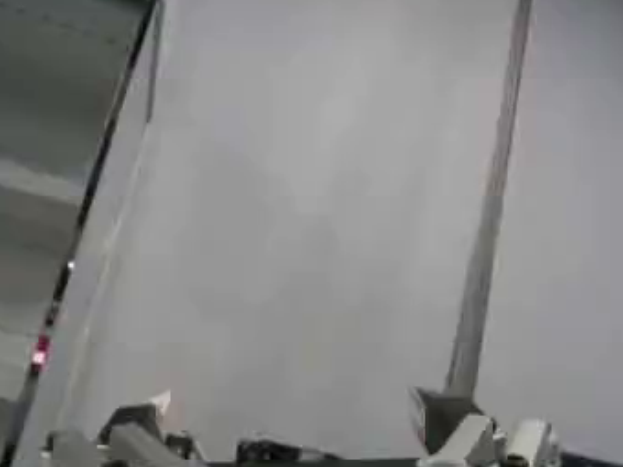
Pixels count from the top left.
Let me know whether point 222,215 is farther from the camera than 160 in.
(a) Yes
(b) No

(b)

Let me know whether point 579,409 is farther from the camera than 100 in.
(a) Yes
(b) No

(b)

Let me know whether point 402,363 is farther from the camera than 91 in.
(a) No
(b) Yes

(a)

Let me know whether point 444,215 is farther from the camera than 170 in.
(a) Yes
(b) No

(b)

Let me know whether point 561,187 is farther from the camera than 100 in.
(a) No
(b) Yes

(a)

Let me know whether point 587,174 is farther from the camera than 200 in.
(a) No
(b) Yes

(a)

